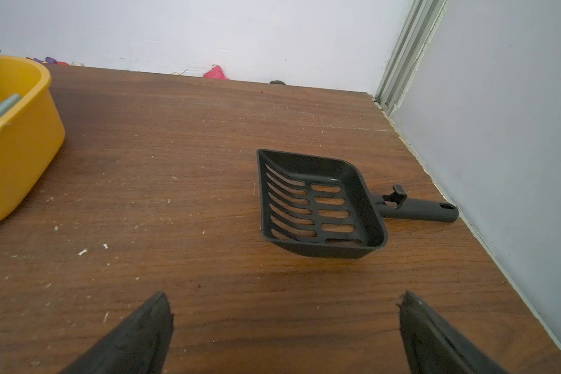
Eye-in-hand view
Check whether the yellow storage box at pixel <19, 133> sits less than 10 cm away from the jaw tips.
No
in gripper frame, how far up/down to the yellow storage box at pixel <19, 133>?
Up by 3.4 cm
